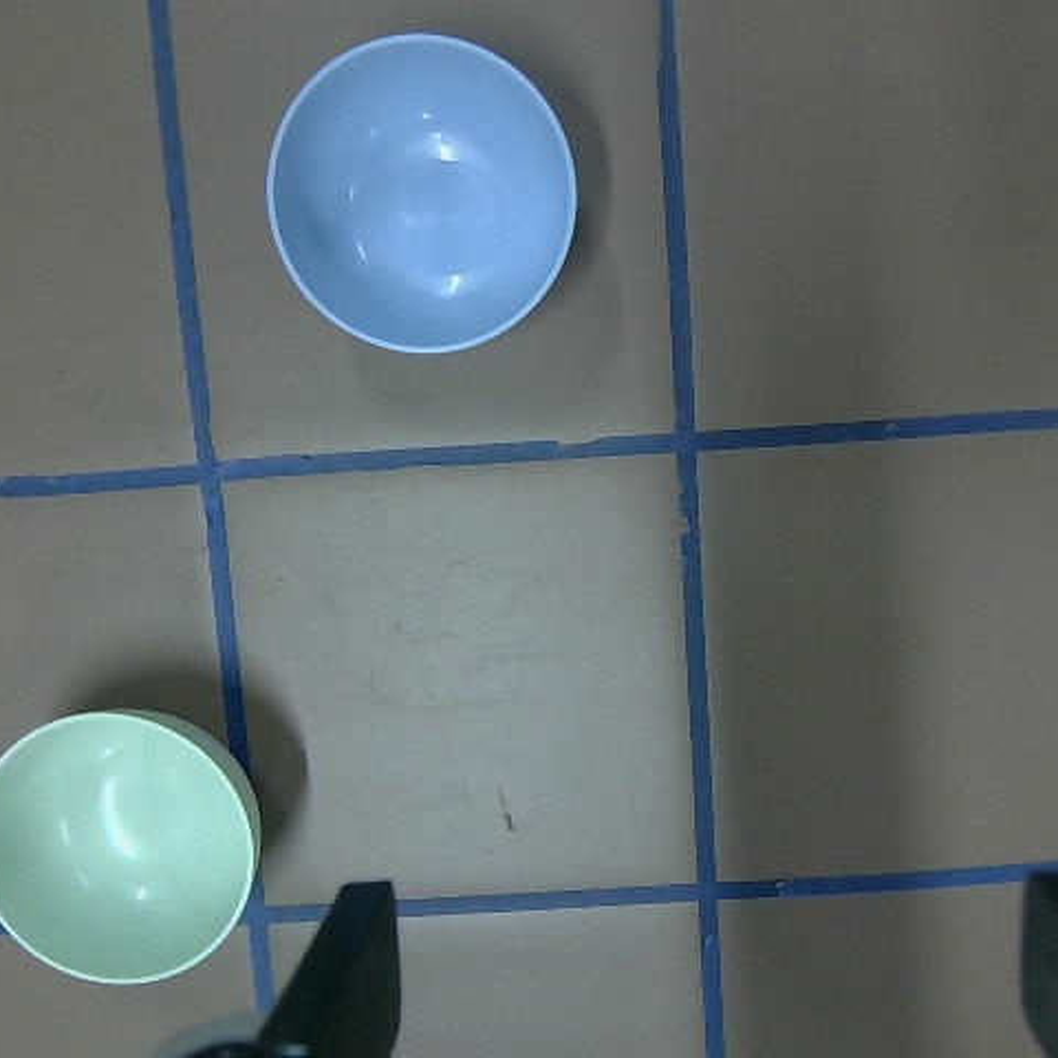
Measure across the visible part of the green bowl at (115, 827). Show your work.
Physical size ≈ 13.0 cm
Opposite edges: (115, 713), (115, 981)
Size in pixels = 981 - 713 = 268 px
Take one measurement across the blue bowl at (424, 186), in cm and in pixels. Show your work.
Physical size ≈ 13.5 cm
Opposite edges: (267, 192), (576, 192)
Size in pixels = 576 - 267 = 309 px
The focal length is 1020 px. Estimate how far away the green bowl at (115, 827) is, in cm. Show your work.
Depth = focal length × physical size / size in pixels = 1020 × 13.0 / 268 = 49.5 cm
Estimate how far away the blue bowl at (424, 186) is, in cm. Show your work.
Depth = focal length × physical size / size in pixels = 1020 × 13.5 / 309 = 44.6 cm
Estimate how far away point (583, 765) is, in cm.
53.7
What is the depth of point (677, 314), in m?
0.51
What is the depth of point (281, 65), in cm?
49.0
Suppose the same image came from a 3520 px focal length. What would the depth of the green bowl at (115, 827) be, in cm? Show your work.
Depth = focal length × physical size / size in pixels = 3520 × 13.0 / 268 = 170.7 cm
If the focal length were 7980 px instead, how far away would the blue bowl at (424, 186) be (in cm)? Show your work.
Depth = focal length × physical size / size in pixels = 7980 × 13.5 / 309 = 348.6 cm
